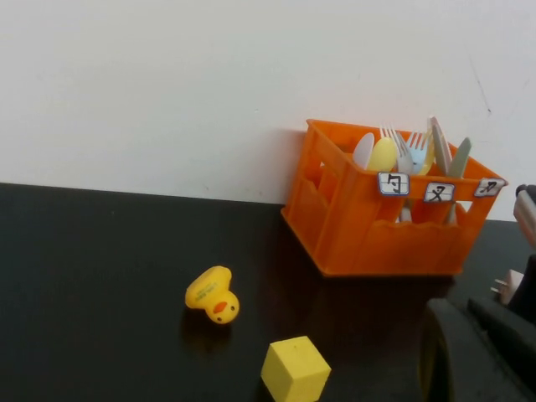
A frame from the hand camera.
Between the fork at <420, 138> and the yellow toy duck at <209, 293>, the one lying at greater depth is the fork.
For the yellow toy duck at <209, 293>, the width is 1.8 in.
